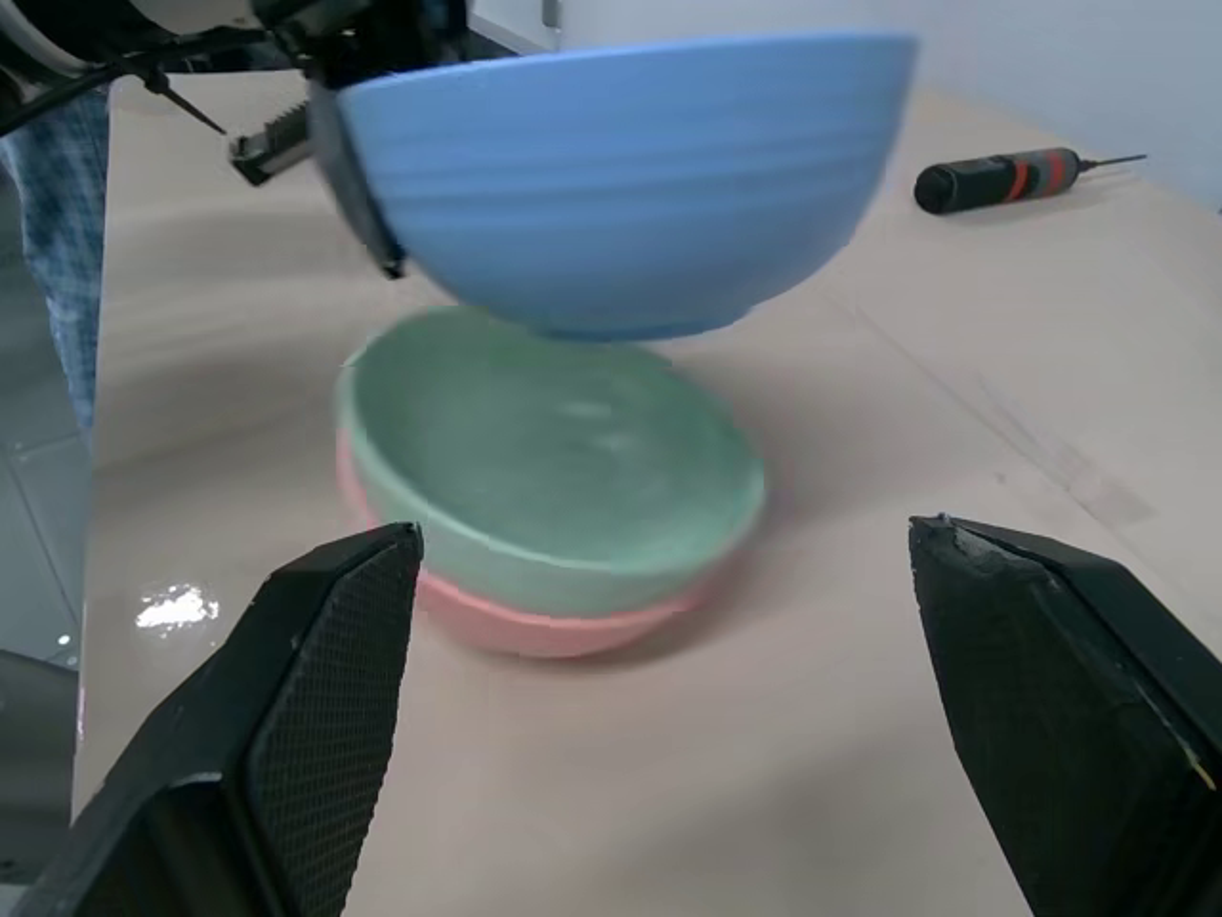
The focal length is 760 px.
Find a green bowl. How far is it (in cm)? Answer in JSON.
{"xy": [575, 482], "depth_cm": 28.0}
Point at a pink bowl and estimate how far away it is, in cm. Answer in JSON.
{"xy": [499, 629], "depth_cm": 21.3}
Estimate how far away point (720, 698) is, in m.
0.245
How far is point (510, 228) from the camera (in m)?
0.157
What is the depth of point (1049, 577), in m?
0.073
